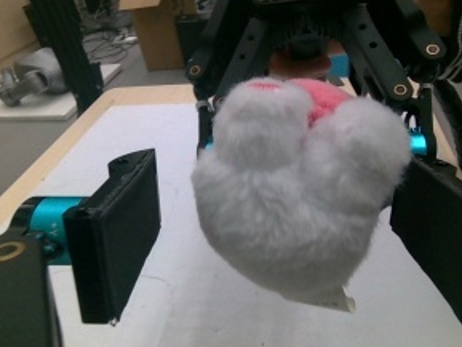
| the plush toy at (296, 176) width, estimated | 3.9 centimetres |
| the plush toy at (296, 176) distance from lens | 7.4 centimetres |
